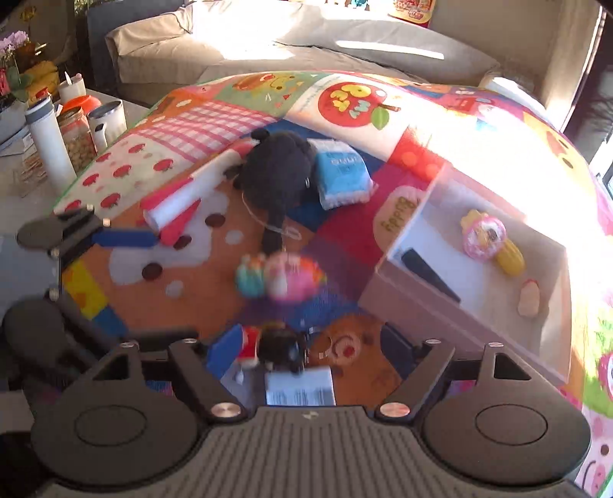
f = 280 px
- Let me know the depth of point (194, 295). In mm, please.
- Around 231 mm.
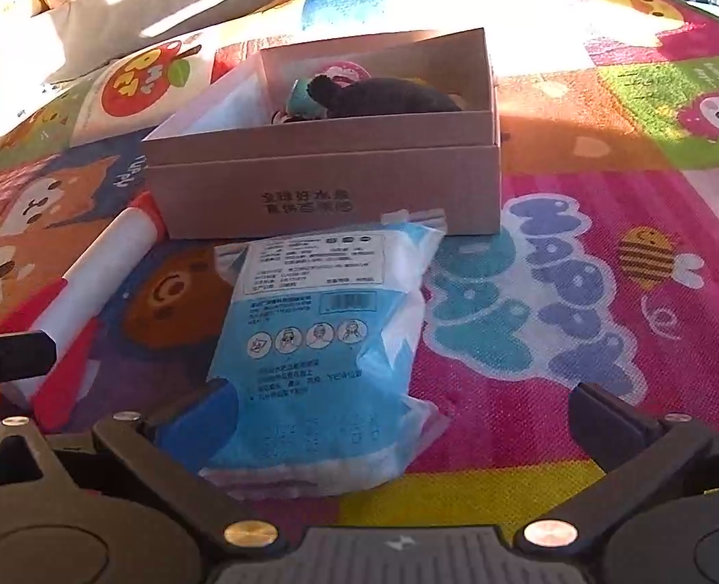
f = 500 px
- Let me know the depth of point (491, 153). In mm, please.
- Around 230 mm.
